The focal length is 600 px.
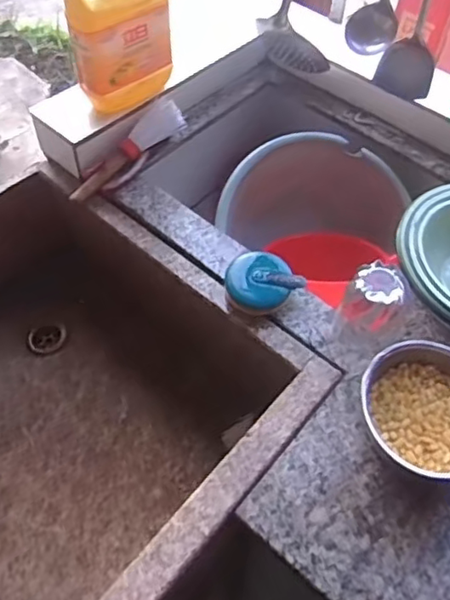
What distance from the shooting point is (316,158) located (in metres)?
1.128

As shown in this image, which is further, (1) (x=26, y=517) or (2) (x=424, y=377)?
(1) (x=26, y=517)

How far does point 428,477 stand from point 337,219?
2.047 ft

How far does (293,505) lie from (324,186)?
65.0 cm

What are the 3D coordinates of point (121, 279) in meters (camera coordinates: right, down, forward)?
(-0.168, -0.040, 1.023)

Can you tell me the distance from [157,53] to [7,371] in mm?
538

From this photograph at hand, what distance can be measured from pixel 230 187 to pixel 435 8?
79.8 centimetres

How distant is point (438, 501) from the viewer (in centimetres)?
67.3

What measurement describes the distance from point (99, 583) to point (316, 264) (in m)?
0.548

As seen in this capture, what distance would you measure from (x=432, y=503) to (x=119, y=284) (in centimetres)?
58.3

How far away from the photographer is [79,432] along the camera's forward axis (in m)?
0.935

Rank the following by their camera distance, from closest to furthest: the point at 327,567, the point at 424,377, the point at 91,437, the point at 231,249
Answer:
the point at 327,567, the point at 424,377, the point at 231,249, the point at 91,437

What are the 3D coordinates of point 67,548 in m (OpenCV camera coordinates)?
(-0.196, 0.305, 0.864)

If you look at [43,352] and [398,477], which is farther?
[43,352]

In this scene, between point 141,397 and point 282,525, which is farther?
point 141,397

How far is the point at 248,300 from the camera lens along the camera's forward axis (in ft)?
2.585

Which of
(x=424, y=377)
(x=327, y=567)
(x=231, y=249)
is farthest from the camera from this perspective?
(x=231, y=249)

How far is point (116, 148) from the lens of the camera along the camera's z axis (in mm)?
896

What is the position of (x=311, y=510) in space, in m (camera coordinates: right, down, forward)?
(0.093, 0.211, 0.671)

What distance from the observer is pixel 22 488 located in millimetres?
899

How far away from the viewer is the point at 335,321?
2.552 ft

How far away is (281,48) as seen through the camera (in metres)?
0.934

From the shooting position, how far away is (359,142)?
0.989 m
